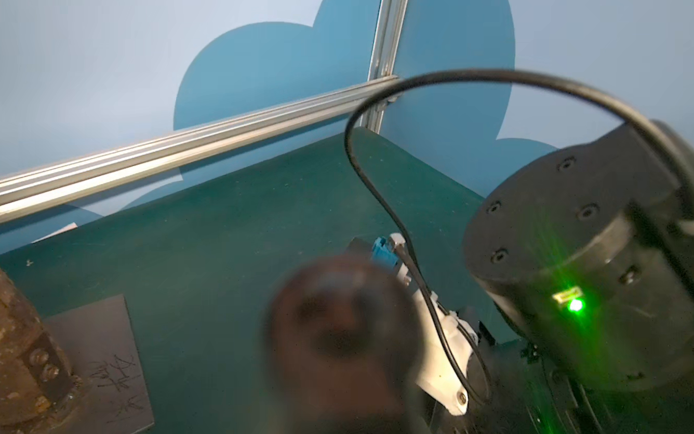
If I'm looking through this camera, how far away is pixel [369, 127] (cm)? Reply in plain English.
Somewhere near 73.8 centimetres.
Does pixel [520, 141] appear deeper in the image than pixel [21, 172]? Return a boolean.
true
Based on this photo, what's the distance between pixel [213, 29] and pixel [369, 127] (cm)? Reply in plain English.
36.5 centimetres
Roughly how far is pixel [191, 134] from pixel [495, 13] in the actual scene (cm)? Reply in plain English.
Just about 46.8 centimetres.
How far does pixel [495, 13] lie from the point of view of this shot (cm)? Reply in plain English.
Somewhere near 53.3 centimetres.
I'd like the distance from the camera to pixel [191, 134]. I need it in cm. Reply in plain English.
Somewhere near 45.0 centimetres.
